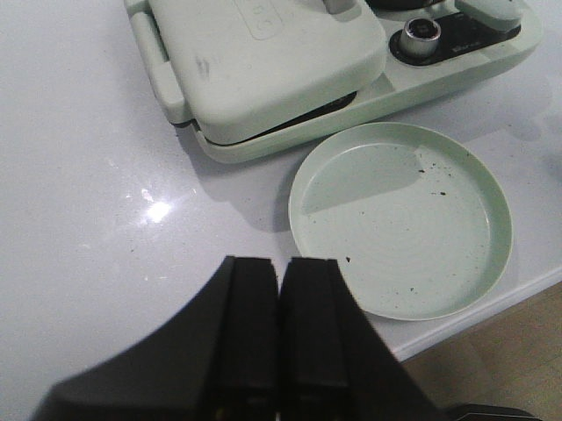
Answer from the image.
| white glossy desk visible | Yes |
